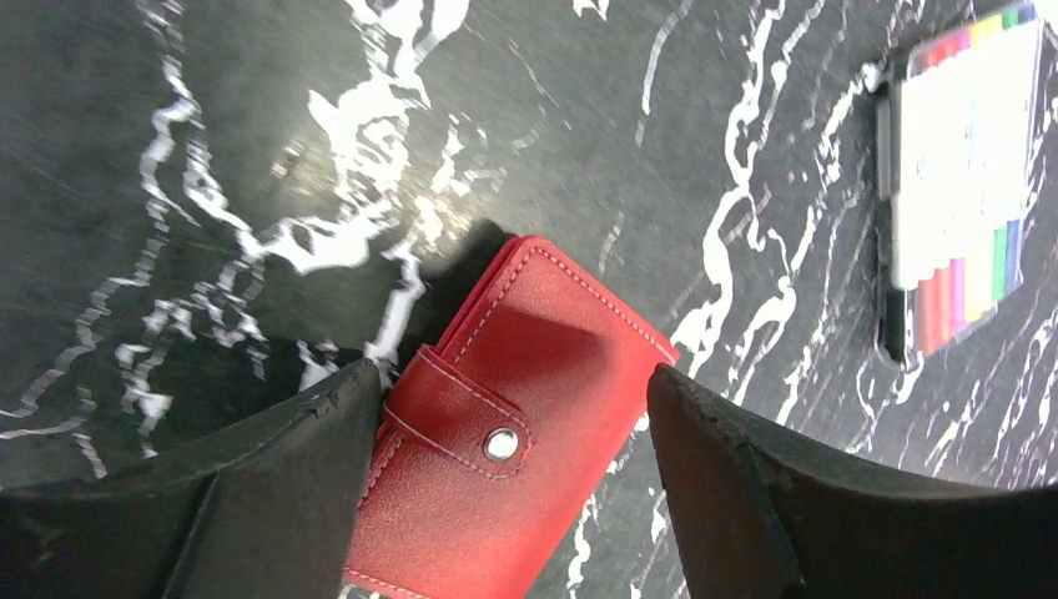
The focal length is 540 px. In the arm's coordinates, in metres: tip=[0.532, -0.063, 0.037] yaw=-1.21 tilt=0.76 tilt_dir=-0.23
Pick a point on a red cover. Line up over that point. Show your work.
Red cover: at (545, 356)
Spot straight below the gripper: (510, 368)
Gap right in the image ~ 0.010 m
Gap up in the image ~ 0.003 m
Image right, in the arm's axes = (cos(yaw), sin(yaw)) = (cos(-1.21), sin(-1.21)) = (0.353, -0.936)
Image up, in the arm's axes = (-sin(yaw), cos(yaw)) = (0.936, 0.353)
Move = gap right * image right + gap up * image up = 0.010 * (0.353, -0.936) + 0.003 * (0.936, 0.353) = (0.006, -0.008) m
New position = tip + move = (0.532, -0.063) + (0.006, -0.008) = (0.538, -0.071) m
Distance to move = sqrt(0.006**2 + (-0.008)**2) = 0.010 m
Lined up already (within 0.02 m)? 0.010 < 0.02, so yes
